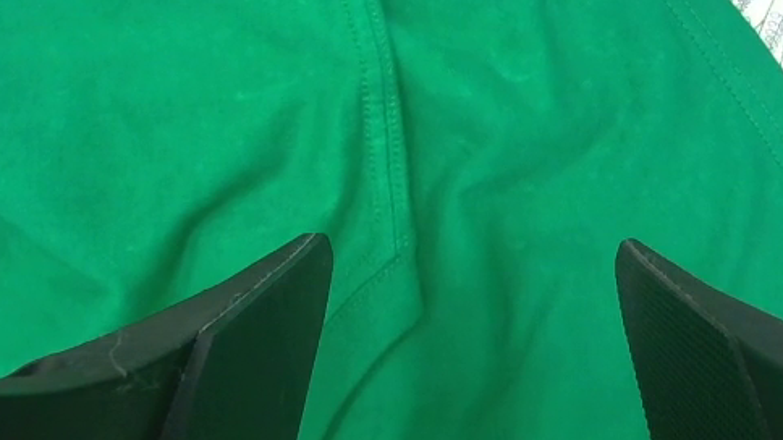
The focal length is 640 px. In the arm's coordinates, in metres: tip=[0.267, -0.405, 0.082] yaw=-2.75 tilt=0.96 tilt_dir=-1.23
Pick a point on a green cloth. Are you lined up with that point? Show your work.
Green cloth: at (369, 15)
Going straight down, the gripper lands at: (458, 244)
Error right in the image ≈ -0.028 m
Error up in the image ≈ 0.069 m
Image right, in the arm's axes = (cos(yaw), sin(yaw)) = (cos(-2.75), sin(-2.75)) = (-0.924, -0.382)
Image up, in the arm's axes = (-sin(yaw), cos(yaw)) = (0.382, -0.924)
Move = error right × image right + error up × image up = -0.028 × (-0.924, -0.382) + 0.069 × (0.382, -0.924) = (0.052, -0.053) m
Goal = tip + move = (0.267, -0.405) + (0.052, -0.053) = (0.319, -0.458) m
Length of the move = √(0.052² + (-0.053)²) = 0.074 m
Lined up (within 0.02 m)? 0.074 ≥ 0.02, so no
